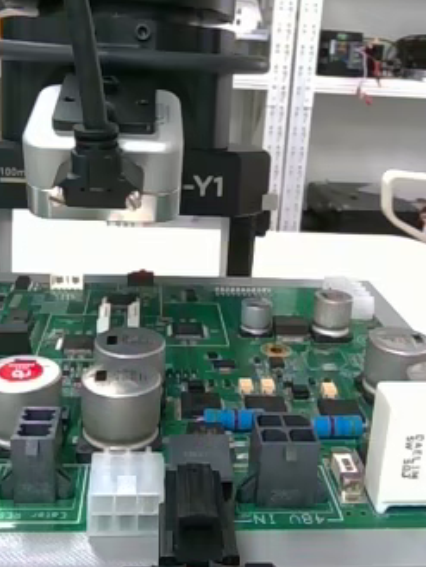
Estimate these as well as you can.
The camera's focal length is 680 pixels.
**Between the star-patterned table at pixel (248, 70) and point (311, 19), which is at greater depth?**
No star-patterned table in view, so I can't say.

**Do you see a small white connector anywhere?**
yes

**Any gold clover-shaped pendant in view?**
no

